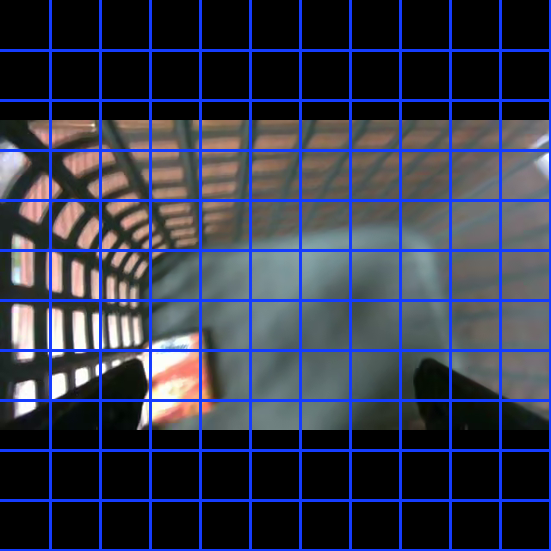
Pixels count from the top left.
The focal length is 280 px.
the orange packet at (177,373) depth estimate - 25.2 cm
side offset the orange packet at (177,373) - 9.1 cm to the left
